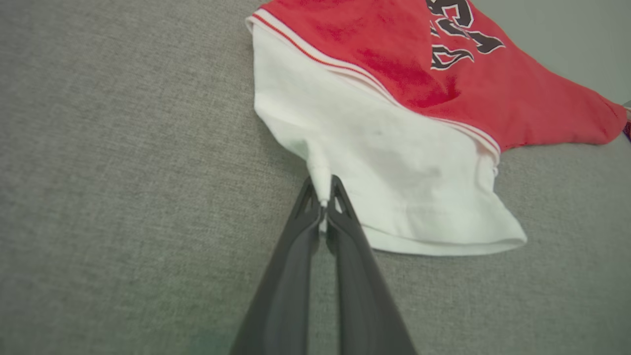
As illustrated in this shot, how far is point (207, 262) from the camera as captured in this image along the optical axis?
8.9 centimetres

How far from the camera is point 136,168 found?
0.308ft

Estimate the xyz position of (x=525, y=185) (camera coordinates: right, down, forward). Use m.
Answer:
(0.145, 0.011, 0.161)

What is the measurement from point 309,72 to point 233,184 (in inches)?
2.88

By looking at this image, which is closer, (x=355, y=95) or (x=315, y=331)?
(x=315, y=331)

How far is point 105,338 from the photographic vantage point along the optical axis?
7.3 cm

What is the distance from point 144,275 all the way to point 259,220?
0.144 ft

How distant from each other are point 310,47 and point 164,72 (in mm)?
82

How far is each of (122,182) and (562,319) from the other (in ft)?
0.768

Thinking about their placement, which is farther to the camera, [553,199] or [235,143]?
[553,199]

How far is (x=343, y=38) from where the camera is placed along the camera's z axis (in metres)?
0.152

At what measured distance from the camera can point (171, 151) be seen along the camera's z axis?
10.0 centimetres

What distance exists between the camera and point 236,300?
8.7 centimetres

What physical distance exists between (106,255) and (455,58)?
0.252 m

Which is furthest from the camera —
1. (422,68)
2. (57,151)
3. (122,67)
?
(422,68)

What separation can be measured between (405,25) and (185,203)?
6.89 inches

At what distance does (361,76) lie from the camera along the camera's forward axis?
14.5 centimetres

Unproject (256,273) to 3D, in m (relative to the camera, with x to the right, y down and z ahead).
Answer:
(-0.023, 0.040, 0.092)

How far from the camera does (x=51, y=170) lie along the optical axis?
85 mm

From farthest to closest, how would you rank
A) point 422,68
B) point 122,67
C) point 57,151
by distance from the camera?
point 422,68 > point 122,67 > point 57,151

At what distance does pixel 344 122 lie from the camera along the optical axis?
12.7 centimetres

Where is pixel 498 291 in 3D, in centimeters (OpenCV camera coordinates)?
(9.6, 6.4, 12.1)

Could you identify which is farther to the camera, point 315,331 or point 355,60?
point 355,60
